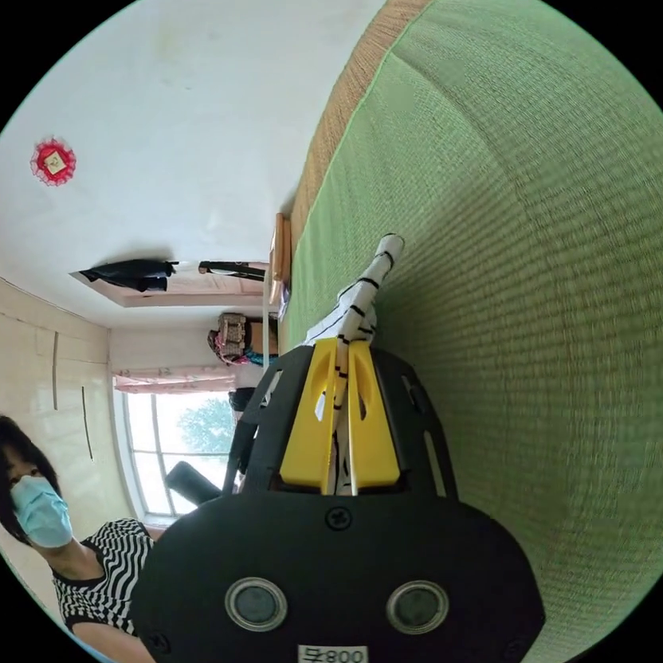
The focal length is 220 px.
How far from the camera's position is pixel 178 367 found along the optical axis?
270.5 cm

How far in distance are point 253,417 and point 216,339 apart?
8.949 ft

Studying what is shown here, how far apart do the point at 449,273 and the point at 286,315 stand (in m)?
0.91

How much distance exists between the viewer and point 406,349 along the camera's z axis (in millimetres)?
197

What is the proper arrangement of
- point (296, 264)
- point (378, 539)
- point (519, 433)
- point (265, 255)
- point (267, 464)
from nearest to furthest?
1. point (378, 539)
2. point (267, 464)
3. point (519, 433)
4. point (296, 264)
5. point (265, 255)

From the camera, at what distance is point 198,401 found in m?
2.92

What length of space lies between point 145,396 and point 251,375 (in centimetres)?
179.1

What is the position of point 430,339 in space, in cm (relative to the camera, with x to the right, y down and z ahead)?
(7.8, 0.5, 16.6)

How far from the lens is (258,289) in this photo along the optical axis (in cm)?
207.6

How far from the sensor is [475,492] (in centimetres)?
10.4

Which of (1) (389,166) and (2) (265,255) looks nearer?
(1) (389,166)

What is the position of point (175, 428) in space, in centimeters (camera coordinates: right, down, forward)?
(-241.1, 142.5, 277.4)

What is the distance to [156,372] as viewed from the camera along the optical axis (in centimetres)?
257.6

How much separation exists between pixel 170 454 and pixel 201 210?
3.63m

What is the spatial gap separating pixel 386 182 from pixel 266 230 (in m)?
0.99

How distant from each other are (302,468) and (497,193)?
17.5cm

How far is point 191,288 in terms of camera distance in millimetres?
1866

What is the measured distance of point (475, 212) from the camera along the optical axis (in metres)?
0.12

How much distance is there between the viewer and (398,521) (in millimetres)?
40

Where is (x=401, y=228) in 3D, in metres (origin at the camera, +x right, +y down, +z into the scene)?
(0.069, -0.104, 0.207)

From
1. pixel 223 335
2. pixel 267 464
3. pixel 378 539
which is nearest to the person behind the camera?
pixel 378 539

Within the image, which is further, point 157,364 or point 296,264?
point 157,364

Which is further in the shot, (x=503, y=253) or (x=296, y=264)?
(x=296, y=264)
